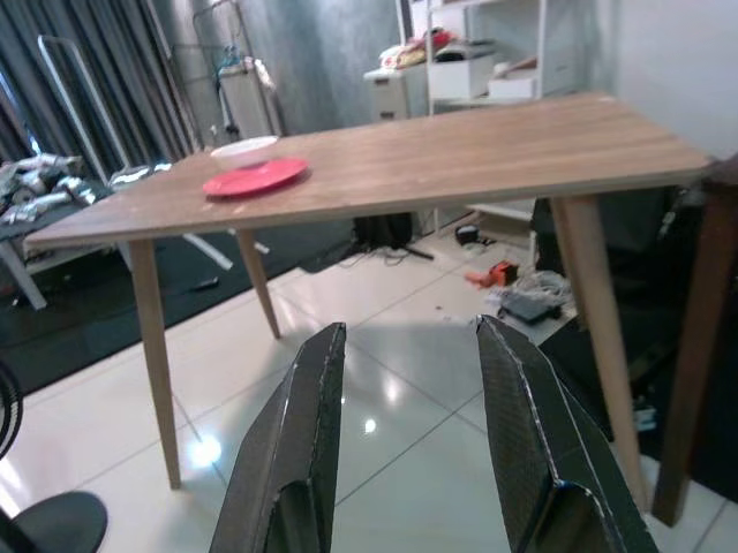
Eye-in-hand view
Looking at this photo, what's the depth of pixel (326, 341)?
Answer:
4.1 inches
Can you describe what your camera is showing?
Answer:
I see my two dark gripper fingers in front of a wooden table holding a couple of dishes, in a cluttered room with a shiny tiled floor.
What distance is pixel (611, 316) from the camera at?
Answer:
31.1 inches
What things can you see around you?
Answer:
I can see a wooden table, a pinkish-red plate, a white dish, dark curtains, a white shelf unit, and cables and other items on the floor.
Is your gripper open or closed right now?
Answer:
My gripper is open, with a clear gap between its fingers.
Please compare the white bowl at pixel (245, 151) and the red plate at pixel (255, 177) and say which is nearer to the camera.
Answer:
The red plate
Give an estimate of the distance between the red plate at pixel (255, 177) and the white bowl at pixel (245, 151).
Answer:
6.6 inches
